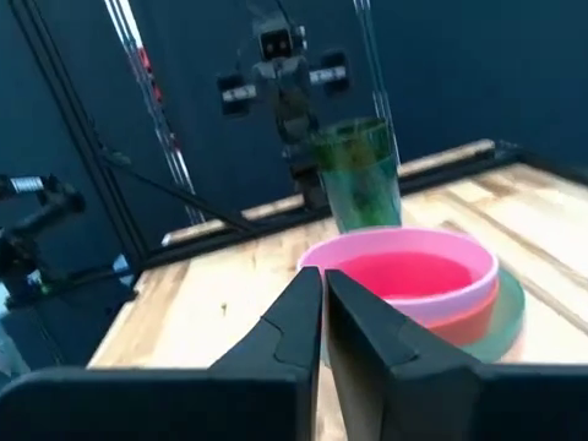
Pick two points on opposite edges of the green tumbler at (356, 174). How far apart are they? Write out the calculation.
Physical size ≈ 8.1 cm
Edges: (322, 180), (395, 169)
Size in the image = √((395 - 322)² + (180 - 169)²) = 74 px
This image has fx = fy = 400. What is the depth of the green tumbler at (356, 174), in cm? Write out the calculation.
Distance from the camera = focal length · physical size / size in the image = 400 · 8.1 / 74 = 43.8 cm
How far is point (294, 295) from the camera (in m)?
0.09
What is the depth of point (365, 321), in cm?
7.3
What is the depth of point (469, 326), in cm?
24.3
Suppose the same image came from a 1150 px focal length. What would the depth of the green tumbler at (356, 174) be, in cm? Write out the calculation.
Distance from the camera = focal length · physical size / size in the image = 1150 · 8.1 / 74 = 125.9 cm
